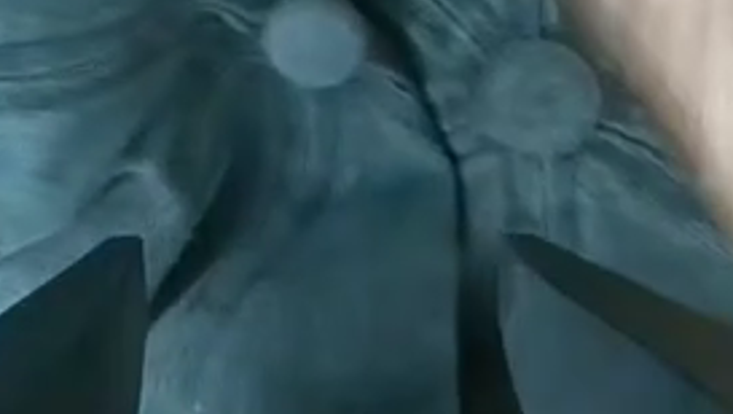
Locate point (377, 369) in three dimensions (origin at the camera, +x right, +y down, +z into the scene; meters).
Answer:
(0.001, 0.024, 0.137)

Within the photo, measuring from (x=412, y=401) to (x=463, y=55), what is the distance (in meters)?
0.052

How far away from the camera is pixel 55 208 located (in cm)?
13.0

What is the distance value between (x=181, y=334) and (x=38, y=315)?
62mm

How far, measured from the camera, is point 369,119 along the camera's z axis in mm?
131

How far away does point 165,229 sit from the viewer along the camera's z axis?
13.3 cm

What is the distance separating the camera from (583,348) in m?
0.090

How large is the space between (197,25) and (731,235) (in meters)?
0.088

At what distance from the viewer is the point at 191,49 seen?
0.126 metres

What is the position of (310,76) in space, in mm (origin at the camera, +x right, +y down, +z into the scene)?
(-8, -19, 126)

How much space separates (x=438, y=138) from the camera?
131 millimetres

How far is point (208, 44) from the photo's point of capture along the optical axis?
127 mm

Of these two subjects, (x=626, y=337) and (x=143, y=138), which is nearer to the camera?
(x=626, y=337)

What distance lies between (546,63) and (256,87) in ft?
0.140

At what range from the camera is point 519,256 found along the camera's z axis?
4.10 inches

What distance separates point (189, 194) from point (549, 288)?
6.1cm

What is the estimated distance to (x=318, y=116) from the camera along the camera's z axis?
13.3cm

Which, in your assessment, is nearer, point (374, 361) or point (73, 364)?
point (73, 364)

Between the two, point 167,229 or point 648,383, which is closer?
point 648,383

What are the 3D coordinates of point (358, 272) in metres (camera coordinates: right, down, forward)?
(-0.002, 0.010, 0.137)
